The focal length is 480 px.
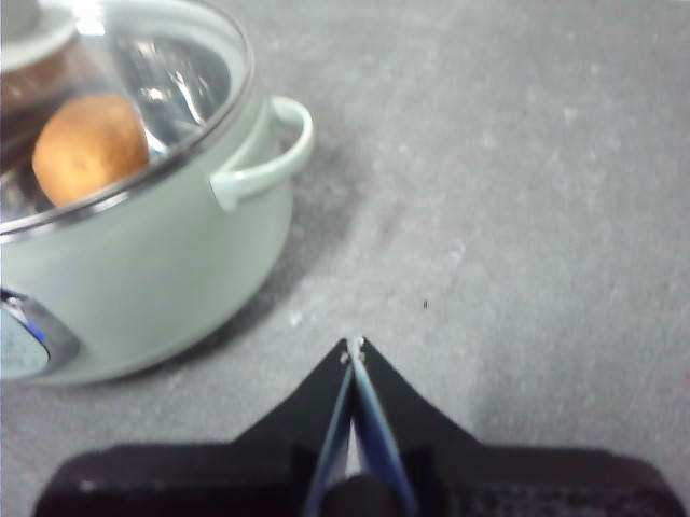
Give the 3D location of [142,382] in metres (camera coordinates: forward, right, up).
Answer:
(0.301, -0.130, -0.078)

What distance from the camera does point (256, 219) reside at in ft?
0.915

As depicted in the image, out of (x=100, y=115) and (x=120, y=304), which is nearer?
(x=120, y=304)

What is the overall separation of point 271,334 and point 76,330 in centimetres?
11.5

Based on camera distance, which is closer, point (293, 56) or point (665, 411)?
point (665, 411)

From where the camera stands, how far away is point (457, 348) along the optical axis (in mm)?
301

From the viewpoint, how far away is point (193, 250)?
9.68 inches

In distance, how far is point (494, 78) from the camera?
0.487m

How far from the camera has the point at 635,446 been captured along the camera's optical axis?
257mm

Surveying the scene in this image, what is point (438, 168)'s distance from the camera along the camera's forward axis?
40.8 centimetres

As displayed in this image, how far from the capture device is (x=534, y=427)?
267 millimetres

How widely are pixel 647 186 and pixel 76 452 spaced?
42.9 centimetres

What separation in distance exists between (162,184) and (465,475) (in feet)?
0.650

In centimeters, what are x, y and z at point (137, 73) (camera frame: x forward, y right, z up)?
(35.2, -15.6, 13.2)

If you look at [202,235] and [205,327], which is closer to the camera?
[202,235]

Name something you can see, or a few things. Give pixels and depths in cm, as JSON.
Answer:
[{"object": "pot", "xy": [139, 260], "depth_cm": 22.8}]

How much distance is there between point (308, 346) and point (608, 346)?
0.183m

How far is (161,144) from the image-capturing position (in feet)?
1.227
